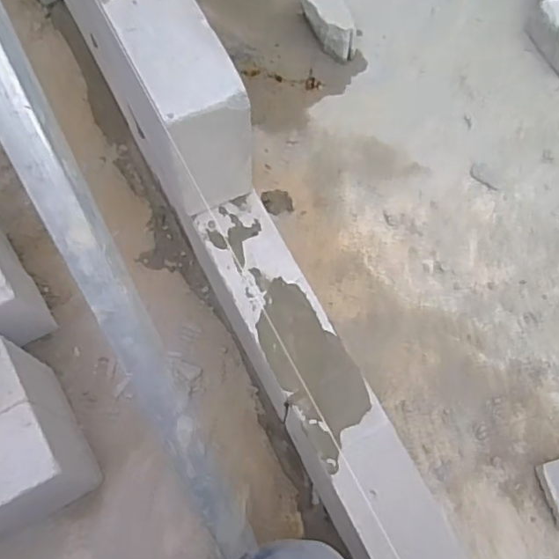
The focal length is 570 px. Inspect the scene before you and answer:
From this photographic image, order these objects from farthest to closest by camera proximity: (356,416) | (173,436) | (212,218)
(212,218)
(356,416)
(173,436)

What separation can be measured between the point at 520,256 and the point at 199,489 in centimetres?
67.8

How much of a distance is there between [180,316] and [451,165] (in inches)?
22.01

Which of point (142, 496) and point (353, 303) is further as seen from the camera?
point (353, 303)

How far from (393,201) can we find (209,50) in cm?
48.5

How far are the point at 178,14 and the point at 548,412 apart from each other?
77.4 cm

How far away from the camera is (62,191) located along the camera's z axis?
473mm

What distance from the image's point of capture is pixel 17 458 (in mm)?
683

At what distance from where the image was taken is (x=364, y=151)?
1.059 meters

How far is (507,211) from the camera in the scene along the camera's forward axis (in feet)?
3.333

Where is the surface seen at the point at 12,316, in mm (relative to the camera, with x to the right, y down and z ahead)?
(-386, 56, 869)

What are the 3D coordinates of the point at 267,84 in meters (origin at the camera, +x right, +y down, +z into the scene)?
(-0.019, -0.364, 1.104)

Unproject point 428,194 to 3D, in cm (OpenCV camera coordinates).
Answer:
(27.2, -15.3, 102.8)

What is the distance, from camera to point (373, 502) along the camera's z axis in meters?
0.660

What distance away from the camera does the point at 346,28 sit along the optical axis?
107.4 cm

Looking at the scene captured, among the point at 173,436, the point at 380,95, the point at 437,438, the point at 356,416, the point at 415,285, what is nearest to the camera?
the point at 173,436

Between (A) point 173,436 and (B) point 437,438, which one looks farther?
(B) point 437,438

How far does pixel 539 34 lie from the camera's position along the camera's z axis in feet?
3.728

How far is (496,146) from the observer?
1.060m

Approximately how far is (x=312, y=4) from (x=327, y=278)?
1.709ft

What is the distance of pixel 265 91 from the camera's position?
1.099 metres

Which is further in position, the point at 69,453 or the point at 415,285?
the point at 415,285

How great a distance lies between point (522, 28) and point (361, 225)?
1.851 feet
